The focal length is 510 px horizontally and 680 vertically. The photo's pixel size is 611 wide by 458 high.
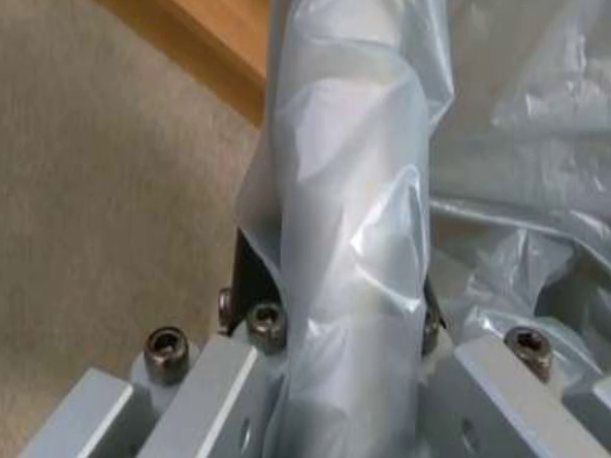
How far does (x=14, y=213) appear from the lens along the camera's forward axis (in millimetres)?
350

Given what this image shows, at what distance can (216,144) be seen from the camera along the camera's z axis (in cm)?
47.9

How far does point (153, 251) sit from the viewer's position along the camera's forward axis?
16.38 inches

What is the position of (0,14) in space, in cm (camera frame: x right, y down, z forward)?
(-23.7, -12.4, 36.7)

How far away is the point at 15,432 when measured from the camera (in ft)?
1.070

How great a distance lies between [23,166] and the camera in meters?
0.359

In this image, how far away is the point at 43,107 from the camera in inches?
14.84

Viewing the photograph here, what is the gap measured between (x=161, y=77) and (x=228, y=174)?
92mm

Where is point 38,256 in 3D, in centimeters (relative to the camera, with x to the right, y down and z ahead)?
(-19.5, 1.5, 35.6)

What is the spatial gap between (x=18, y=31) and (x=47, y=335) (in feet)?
0.591

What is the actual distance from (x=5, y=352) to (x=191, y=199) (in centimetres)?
17.6

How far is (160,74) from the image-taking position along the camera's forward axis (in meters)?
0.453

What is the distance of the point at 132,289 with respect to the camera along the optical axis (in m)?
0.398

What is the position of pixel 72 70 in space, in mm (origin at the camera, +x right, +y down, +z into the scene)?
(-192, -98, 398)

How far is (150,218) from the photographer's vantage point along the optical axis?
42.0 centimetres
